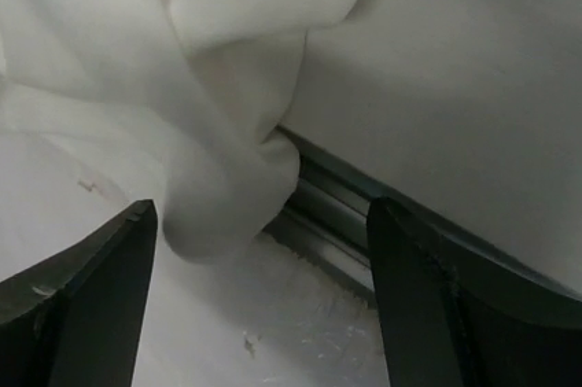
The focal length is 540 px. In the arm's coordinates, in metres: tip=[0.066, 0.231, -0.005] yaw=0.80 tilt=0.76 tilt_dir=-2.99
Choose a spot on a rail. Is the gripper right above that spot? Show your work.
Rail: at (334, 201)
Where the gripper would land: (257, 213)
Error right in the image ≈ 0.018 m
Error up in the image ≈ 0.006 m
Image right, in the arm's axes = (cos(yaw), sin(yaw)) = (cos(0.80), sin(0.80)) = (0.697, 0.717)
Image up, in the arm's axes = (-sin(yaw), cos(yaw)) = (-0.717, 0.697)
Move = error right * image right + error up * image up = 0.018 * (0.697, 0.717) + 0.006 * (-0.717, 0.697) = (0.008, 0.017) m
New position = tip + move = (0.066, 0.231) + (0.008, 0.017) = (0.074, 0.248) m
Length of the move = sqrt(0.008^2 + 0.017^2) = 0.019 m
Lined up (within 0.02 m)? 0.019 < 0.02, so yes
